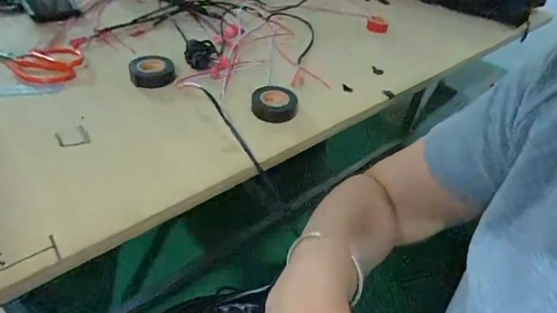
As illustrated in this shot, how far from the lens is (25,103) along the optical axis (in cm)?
42.9

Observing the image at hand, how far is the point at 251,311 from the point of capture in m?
0.430

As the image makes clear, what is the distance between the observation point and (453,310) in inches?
9.44

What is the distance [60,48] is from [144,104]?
175mm

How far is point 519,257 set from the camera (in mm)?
215

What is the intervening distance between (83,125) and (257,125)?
0.668ft

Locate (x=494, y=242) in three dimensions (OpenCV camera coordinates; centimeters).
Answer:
(14.2, 5.6, 23.5)

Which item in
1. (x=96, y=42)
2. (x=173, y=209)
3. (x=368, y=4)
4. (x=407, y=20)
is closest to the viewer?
(x=173, y=209)

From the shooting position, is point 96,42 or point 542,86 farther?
point 96,42

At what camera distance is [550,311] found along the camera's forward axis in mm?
192

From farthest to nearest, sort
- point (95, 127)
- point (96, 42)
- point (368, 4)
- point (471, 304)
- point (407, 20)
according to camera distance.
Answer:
point (407, 20) > point (368, 4) > point (96, 42) > point (95, 127) > point (471, 304)

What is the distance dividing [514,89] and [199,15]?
0.555m

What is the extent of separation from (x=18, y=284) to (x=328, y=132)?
1.137 ft

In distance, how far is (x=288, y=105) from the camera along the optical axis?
1.493 feet

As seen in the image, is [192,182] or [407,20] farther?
[407,20]

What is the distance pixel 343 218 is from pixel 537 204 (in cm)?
16.9

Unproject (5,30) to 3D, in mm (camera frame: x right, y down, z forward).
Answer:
(-530, -246, 698)

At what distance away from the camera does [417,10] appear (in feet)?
3.306

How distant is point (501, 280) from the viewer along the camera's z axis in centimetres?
22.0

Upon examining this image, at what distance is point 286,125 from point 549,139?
0.274 m

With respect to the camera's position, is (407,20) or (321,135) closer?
(321,135)

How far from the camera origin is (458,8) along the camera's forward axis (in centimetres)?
83.4

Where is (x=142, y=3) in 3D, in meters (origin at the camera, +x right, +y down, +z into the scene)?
(-0.260, -0.292, 0.688)
